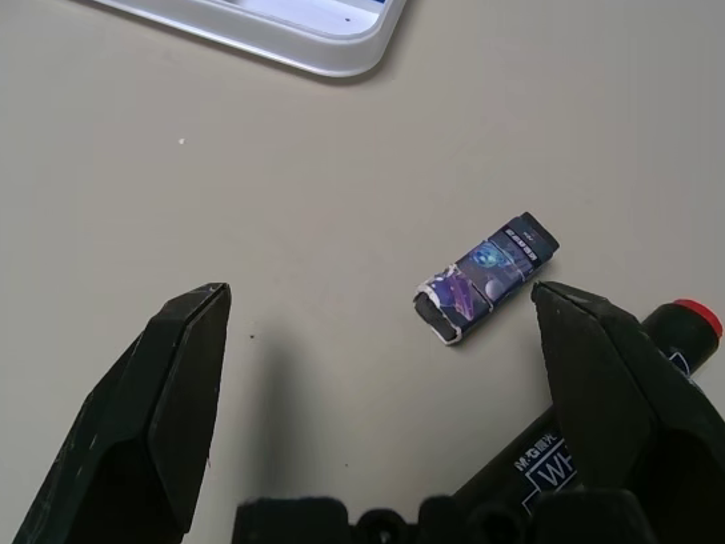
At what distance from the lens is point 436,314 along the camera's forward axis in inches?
5.77

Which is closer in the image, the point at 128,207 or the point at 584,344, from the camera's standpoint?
the point at 584,344

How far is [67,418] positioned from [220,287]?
0.060 meters

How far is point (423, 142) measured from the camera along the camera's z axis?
0.177 meters

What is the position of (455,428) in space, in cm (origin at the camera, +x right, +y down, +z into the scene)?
(2.5, 4.3, 14.6)

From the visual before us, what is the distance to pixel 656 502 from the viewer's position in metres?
0.082

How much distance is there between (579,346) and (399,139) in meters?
0.098

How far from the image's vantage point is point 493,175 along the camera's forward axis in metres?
0.174

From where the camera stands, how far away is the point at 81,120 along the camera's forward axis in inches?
6.52

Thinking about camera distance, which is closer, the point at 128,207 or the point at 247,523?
the point at 247,523

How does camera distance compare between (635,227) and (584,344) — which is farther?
(635,227)

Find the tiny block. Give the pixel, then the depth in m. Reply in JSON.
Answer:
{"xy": [484, 276], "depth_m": 0.148}

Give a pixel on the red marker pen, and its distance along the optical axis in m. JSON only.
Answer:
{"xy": [677, 331], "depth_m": 0.147}

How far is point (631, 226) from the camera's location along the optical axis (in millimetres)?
172

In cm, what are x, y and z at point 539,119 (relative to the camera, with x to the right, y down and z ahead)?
(6.1, -5.3, 18.4)

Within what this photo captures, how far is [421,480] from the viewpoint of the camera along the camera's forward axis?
0.458 feet

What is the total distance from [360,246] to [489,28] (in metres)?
0.102

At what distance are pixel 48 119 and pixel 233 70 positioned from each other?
0.062 m

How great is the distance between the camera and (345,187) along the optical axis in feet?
0.551
